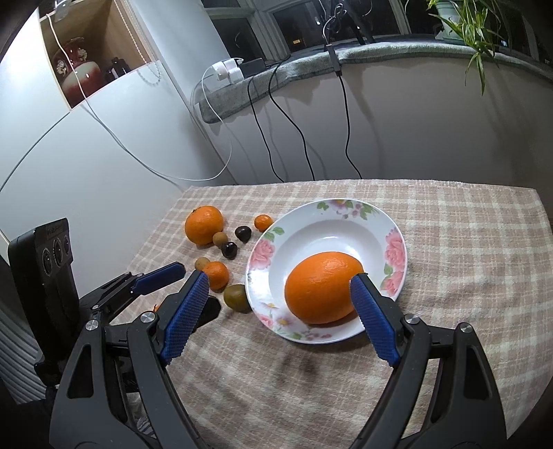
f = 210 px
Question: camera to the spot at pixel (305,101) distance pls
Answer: approximately 42.7 cm

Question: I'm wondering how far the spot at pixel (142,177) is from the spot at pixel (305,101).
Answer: approximately 44.2 cm

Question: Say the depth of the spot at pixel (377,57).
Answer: approximately 28.0 cm

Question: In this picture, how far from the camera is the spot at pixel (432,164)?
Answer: approximately 39.4 cm

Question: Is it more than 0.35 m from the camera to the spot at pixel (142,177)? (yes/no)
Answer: yes

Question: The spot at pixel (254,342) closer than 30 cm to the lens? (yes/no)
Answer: yes

